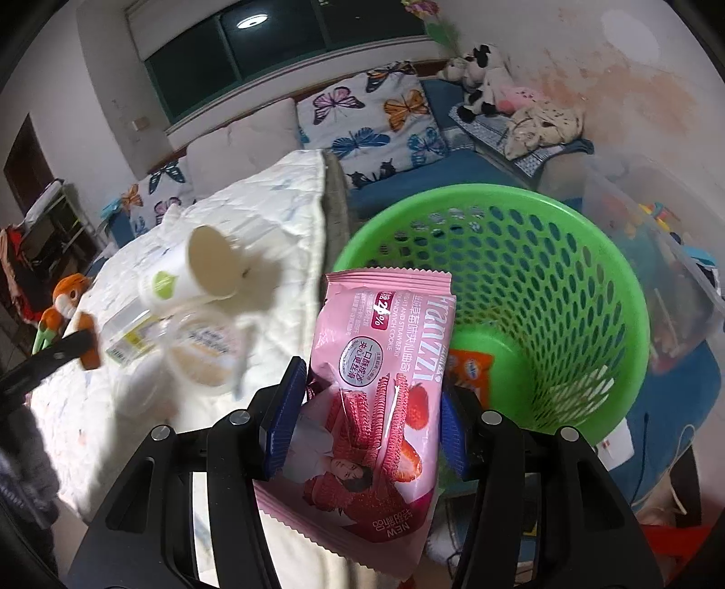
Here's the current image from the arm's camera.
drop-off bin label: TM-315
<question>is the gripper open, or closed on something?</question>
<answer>closed on a package</answer>
<question>Estimate depth: the pink cookie wrapper at (385, 363). Answer in centimetres. Round it. Answer in JSON.</question>
<answer>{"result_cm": 10}</answer>
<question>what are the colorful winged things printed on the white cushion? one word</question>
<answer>butterflies</answer>
<question>Which of these is closer to the viewer: the green basket at (543, 281) or point (166, 93)? Answer in JSON.</question>
<answer>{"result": "green basket at (543, 281)"}</answer>
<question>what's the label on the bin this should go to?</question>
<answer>TM-315</answer>
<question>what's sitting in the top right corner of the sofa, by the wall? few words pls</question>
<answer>stuffed toys</answer>
